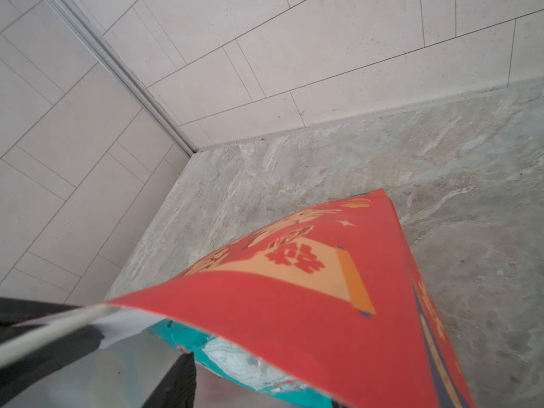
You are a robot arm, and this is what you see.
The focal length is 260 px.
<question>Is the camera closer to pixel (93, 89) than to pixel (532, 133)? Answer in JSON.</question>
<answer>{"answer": false}</answer>
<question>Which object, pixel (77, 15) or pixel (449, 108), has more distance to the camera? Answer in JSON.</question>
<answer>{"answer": "pixel (77, 15)"}</answer>
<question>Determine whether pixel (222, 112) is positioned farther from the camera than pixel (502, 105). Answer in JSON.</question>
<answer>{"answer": true}</answer>
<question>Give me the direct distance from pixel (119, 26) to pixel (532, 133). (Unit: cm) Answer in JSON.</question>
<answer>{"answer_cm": 76.8}</answer>
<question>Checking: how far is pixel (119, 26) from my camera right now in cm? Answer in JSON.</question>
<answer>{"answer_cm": 59.3}</answer>
